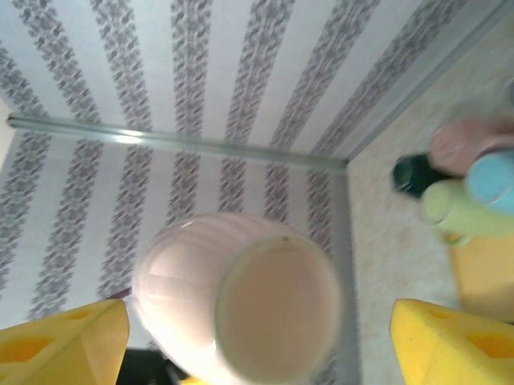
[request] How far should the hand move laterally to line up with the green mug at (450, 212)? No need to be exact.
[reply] 250 mm to the right
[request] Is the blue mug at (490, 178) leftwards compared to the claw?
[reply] no
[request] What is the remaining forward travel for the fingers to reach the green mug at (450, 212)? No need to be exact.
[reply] roughly 285 mm
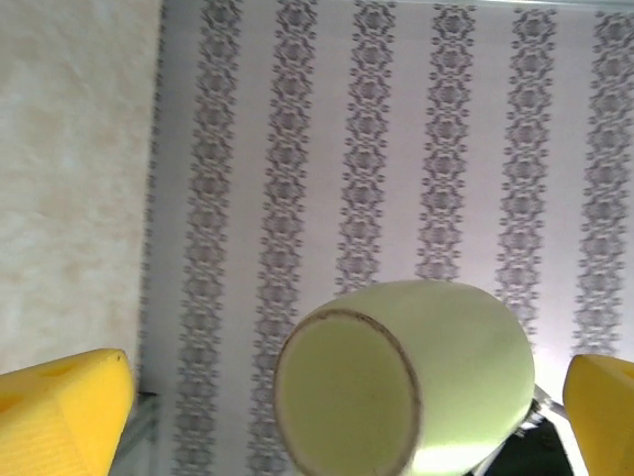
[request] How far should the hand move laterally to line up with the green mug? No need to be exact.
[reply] 18 mm to the right
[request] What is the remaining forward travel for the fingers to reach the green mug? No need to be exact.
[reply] roughly 30 mm
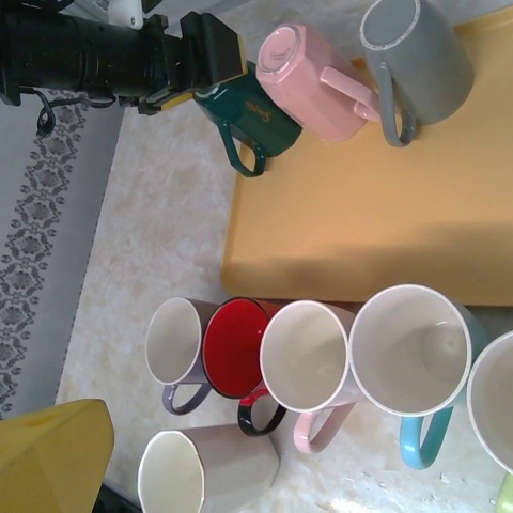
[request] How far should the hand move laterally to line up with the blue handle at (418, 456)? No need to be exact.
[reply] 64 mm to the right
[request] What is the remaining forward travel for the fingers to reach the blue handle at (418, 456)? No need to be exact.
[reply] roughly 113 mm
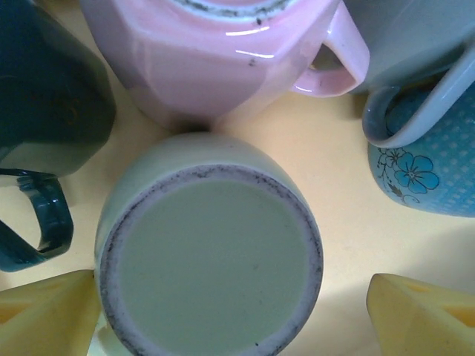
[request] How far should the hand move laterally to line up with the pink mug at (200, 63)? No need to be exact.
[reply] 8 mm to the left
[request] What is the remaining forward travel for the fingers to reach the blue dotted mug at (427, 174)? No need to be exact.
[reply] roughly 69 mm
